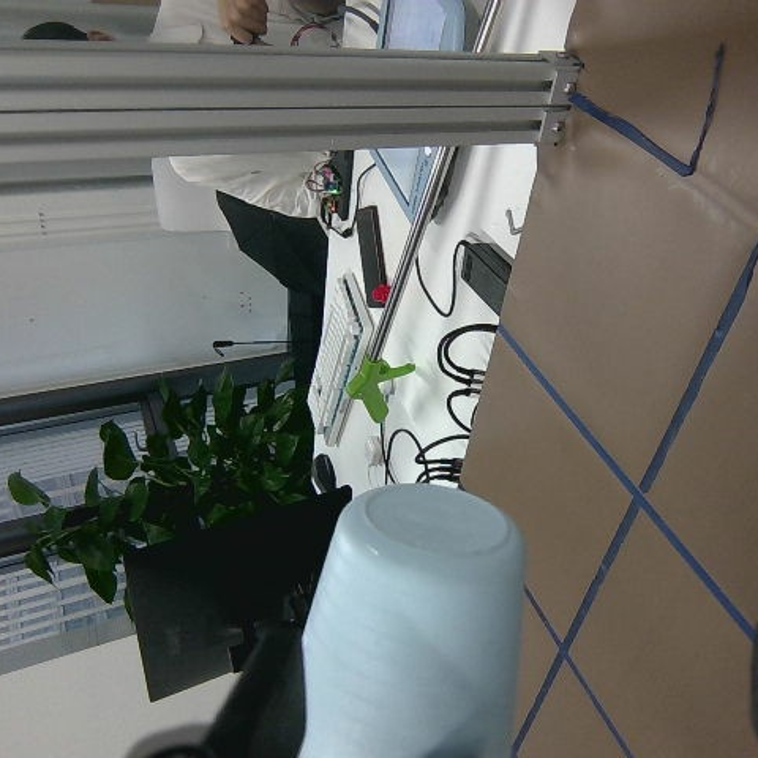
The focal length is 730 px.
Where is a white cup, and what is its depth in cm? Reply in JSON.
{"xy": [414, 622], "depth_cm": 19.2}
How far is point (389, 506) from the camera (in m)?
0.215
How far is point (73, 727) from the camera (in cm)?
228.6
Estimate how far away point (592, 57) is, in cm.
55.0
